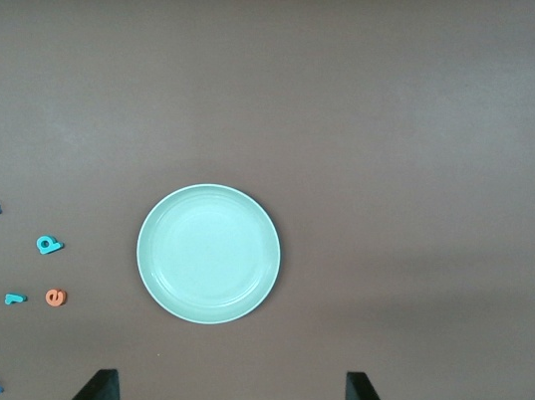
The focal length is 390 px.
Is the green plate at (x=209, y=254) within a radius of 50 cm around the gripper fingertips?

yes

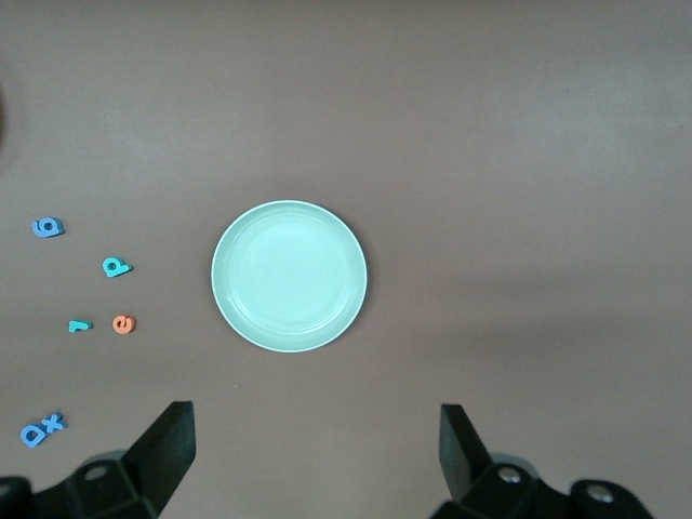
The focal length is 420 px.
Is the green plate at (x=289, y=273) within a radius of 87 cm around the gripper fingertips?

yes

